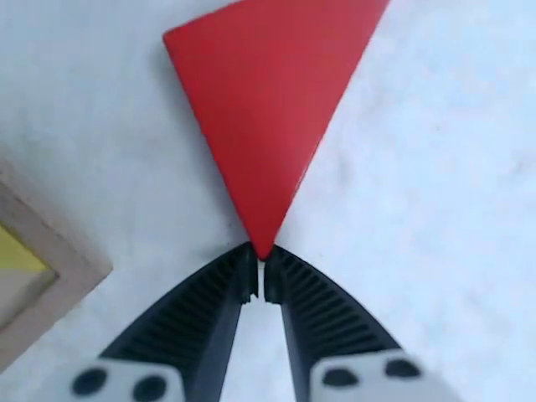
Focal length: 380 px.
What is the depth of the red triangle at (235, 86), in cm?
10.2
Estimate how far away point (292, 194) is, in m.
0.112
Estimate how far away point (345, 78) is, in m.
0.102
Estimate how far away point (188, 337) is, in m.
0.089
